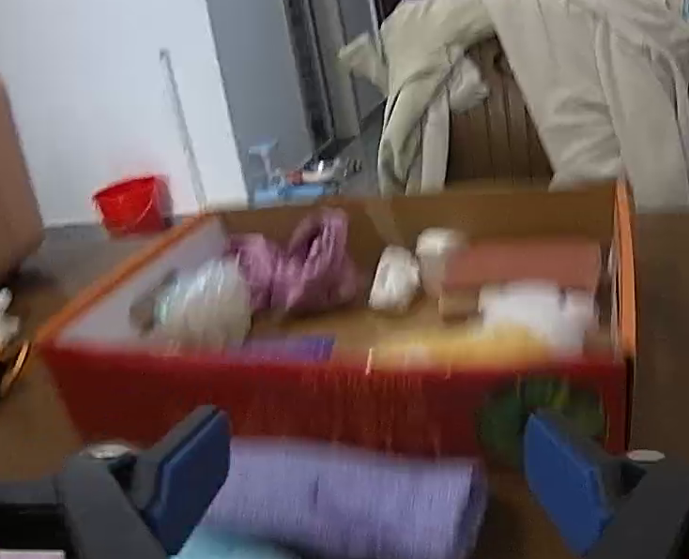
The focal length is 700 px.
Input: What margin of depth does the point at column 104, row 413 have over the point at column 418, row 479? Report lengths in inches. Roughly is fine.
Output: 4 in.
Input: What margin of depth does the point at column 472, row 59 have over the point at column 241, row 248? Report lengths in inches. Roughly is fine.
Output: 21 in.
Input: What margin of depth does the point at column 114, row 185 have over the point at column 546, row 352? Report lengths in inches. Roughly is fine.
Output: 108 in.
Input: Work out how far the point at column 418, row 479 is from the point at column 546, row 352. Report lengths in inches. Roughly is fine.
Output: 4 in.
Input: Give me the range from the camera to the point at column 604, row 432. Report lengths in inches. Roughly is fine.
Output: 11 in.
